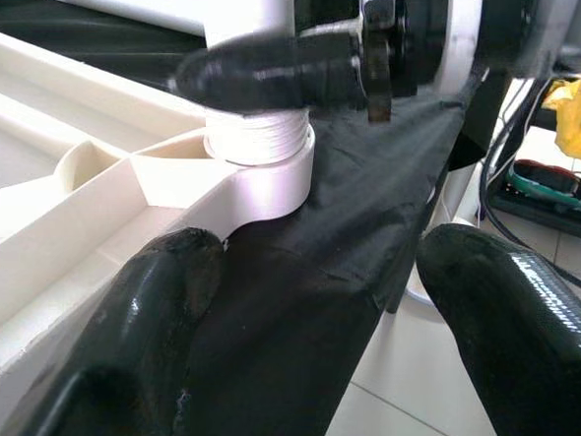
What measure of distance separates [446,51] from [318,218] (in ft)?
0.362

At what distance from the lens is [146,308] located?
6.4 centimetres

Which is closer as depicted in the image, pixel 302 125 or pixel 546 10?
pixel 546 10

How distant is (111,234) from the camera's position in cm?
17.1

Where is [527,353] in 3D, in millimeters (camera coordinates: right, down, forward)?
(38, 22, 64)

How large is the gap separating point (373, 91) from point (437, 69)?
0.93 inches

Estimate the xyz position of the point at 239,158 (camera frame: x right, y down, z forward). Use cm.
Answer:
(-2.2, -2.6, 17.7)

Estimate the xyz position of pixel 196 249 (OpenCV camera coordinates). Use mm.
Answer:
(-20, 7, 87)

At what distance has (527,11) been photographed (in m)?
0.126

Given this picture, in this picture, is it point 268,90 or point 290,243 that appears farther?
point 290,243

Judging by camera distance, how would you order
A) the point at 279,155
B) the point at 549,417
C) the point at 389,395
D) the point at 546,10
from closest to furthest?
the point at 549,417 < the point at 546,10 < the point at 279,155 < the point at 389,395

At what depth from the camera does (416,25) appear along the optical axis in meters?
0.132

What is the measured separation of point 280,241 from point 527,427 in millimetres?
154

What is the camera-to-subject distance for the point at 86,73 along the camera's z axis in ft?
0.795

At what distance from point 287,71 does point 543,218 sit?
3.101ft

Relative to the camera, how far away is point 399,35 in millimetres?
135

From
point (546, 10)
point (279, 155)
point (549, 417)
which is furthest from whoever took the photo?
point (279, 155)

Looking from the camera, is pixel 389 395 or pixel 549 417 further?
pixel 389 395

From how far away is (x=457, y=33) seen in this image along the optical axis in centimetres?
13.0

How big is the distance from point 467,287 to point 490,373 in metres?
0.016

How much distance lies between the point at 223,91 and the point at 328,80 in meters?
0.040

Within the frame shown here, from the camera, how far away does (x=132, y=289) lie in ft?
0.221

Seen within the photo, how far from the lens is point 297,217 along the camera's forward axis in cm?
22.4
